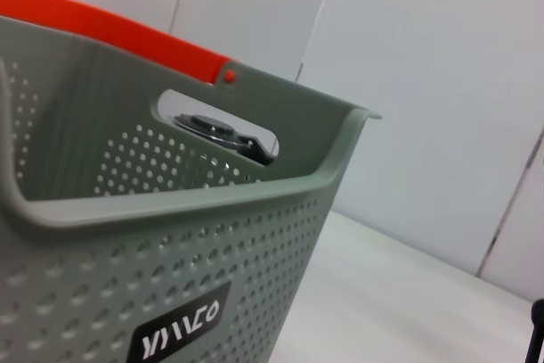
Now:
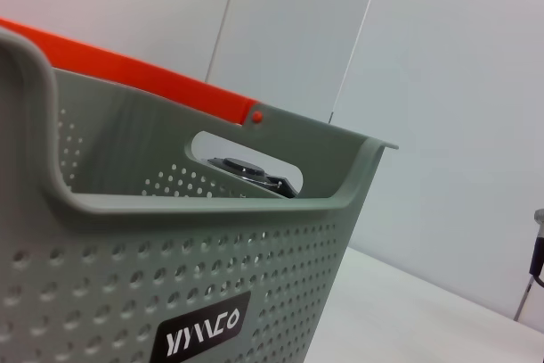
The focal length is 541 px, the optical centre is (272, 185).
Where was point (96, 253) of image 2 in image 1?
[63, 265]
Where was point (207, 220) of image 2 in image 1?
[188, 215]
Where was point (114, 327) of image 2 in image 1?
[85, 340]
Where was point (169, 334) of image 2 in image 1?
[145, 337]
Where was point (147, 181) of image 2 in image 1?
[110, 142]
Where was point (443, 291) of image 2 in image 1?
[408, 247]
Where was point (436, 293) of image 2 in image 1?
[401, 250]
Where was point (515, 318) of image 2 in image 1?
[479, 274]
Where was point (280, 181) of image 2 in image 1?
[250, 141]
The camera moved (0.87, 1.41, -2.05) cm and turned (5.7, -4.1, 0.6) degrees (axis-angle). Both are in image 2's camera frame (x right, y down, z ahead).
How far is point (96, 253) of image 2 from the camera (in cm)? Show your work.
Match in image 1: (63, 265)
Lens distortion: small
Without the rotation = (63, 265) rotated by (-5.7, 4.1, -0.6) degrees = (104, 320)
Parallax in y = 320 - 253 = 67 px
Pixels from centre = 320 - 185 = 135 px
Depth = (focal length * move down - pixels from centre * move ahead) / parallax = (541 * 1.41 - 135 * (-2.05)) / 67 = (762.81 - (-276.75)) / 67 = 1039.56 / 67 = 15.5 cm
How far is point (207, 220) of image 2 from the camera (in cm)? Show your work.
Match in image 1: (188, 215)
Lens distortion: small
Without the rotation = (188, 215) rotated by (-5.7, 4.1, -0.6) degrees = (227, 270)
Parallax in y = 270 - 220 = 50 px
Pixels from centre = 270 - 185 = 85 px
Depth = (focal length * move down - pixels from centre * move ahead) / parallax = (541 * 1.41 - 85 * (-2.05)) / 50 = (762.81 - (-174.25)) / 50 = 937.06 / 50 = 18.7 cm
